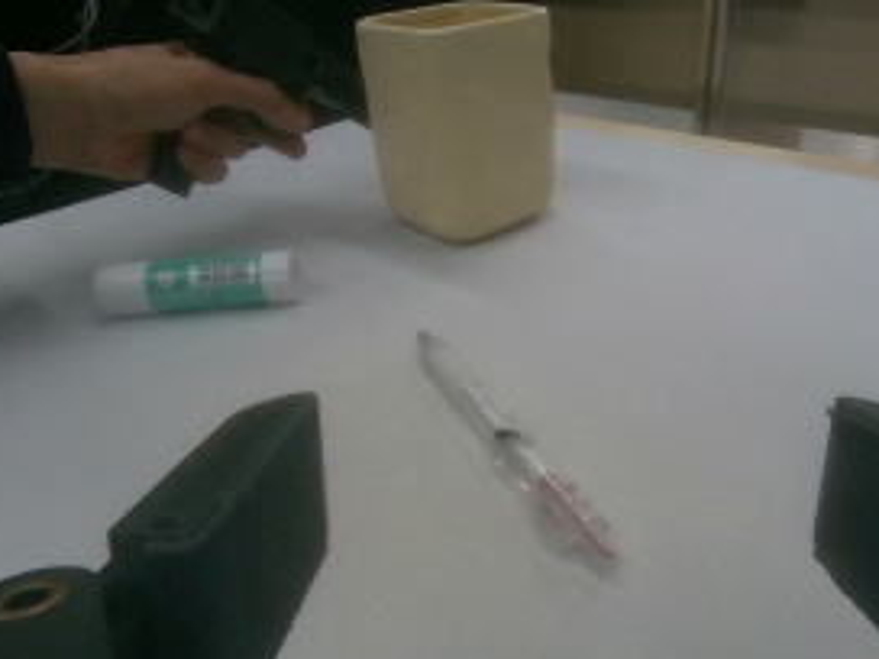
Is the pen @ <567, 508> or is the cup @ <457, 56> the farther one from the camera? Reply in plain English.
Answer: That would be the cup.
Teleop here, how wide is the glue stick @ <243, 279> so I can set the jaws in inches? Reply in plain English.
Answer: It measures about 1.0 inches.
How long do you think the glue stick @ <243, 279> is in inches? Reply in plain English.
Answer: It's about 4.0 inches long.
